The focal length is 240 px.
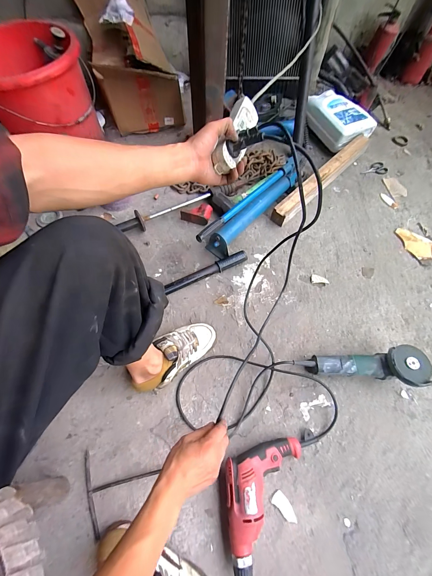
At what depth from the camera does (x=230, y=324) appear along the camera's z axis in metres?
0.75

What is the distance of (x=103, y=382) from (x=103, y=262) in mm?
510

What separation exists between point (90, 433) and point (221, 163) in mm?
704

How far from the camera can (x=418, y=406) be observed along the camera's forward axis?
666 mm

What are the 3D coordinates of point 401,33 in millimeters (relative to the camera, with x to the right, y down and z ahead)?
(874, -1199, 1152)

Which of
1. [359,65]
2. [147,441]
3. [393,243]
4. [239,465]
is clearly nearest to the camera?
[239,465]

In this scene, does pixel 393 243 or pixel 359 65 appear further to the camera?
pixel 359 65

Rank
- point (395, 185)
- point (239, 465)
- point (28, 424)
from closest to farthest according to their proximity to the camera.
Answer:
point (28, 424)
point (239, 465)
point (395, 185)

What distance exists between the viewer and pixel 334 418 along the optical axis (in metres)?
0.65

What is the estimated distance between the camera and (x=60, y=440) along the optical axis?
0.61 m

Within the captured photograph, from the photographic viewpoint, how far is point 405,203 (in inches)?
37.08

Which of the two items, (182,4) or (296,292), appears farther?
(182,4)

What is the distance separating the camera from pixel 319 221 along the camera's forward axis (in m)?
0.89

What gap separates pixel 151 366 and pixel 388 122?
4.630ft

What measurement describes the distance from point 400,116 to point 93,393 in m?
1.70

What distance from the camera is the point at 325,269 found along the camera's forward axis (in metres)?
0.83

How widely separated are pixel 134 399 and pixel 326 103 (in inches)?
49.50

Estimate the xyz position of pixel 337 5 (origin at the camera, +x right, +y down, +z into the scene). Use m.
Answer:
(0.436, -1.016, 0.881)

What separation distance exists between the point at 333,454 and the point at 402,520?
187 millimetres

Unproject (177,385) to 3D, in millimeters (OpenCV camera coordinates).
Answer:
(-107, 268, 676)

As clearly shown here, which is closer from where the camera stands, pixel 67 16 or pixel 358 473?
pixel 358 473

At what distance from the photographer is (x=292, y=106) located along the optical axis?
103.7 cm

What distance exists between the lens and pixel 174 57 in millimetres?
1216
